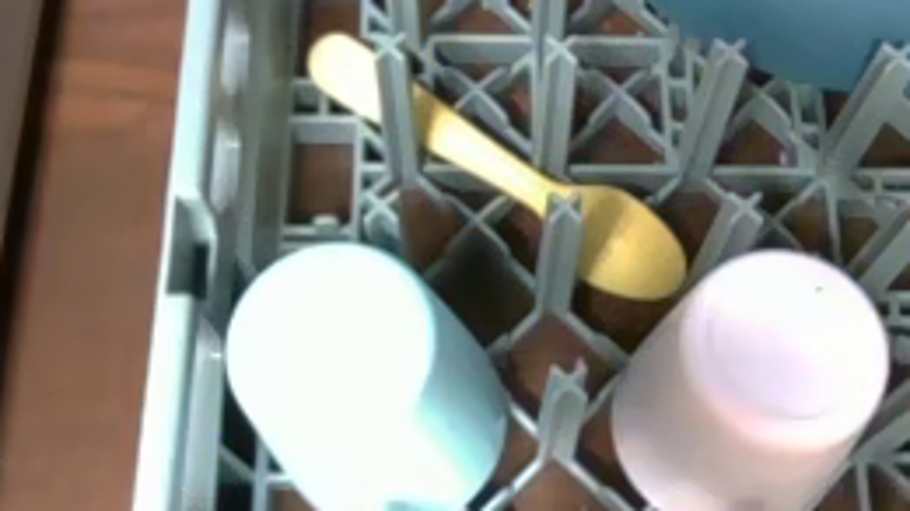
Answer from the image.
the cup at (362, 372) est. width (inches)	2.3
